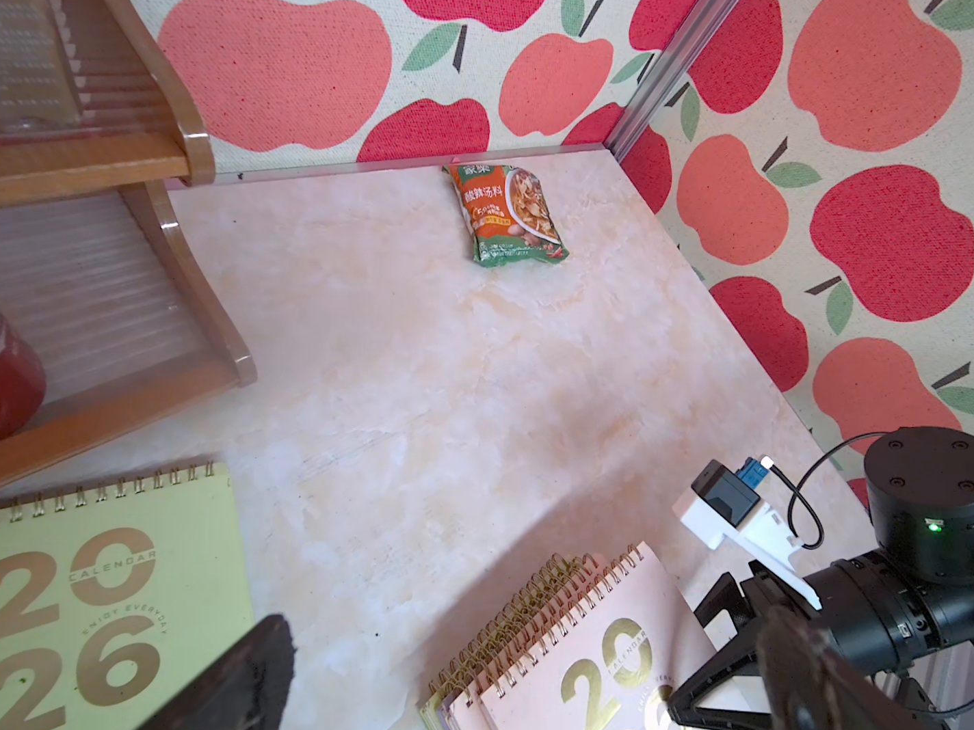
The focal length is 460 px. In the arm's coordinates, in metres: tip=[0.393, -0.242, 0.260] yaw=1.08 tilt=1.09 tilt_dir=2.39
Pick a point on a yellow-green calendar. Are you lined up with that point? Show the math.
Yellow-green calendar: pixel (55, 610)
Where the gripper would land, going straight down: (343, 664)
Gap right in the image ≈ -0.147 m
Gap up in the image ≈ 0.021 m
Image right, in the arm's axes = (cos(yaw), sin(yaw)) = (cos(1.08), sin(1.08)) = (0.471, 0.882)
Image up, in the arm's axes = (-sin(yaw), cos(yaw)) = (-0.882, 0.471)
Move = gap right × image right + gap up × image up = -0.147 × (0.471, 0.882) + 0.021 × (-0.882, 0.471) = (-0.088, -0.120) m
Goal = tip + move = (0.393, -0.242) + (-0.088, -0.120) = (0.305, -0.362) m
Distance to move = √((-0.088)² + (-0.120)²) = 0.149 m
Lined up (within 0.02 m)? 0.149 ≥ 0.02, so no
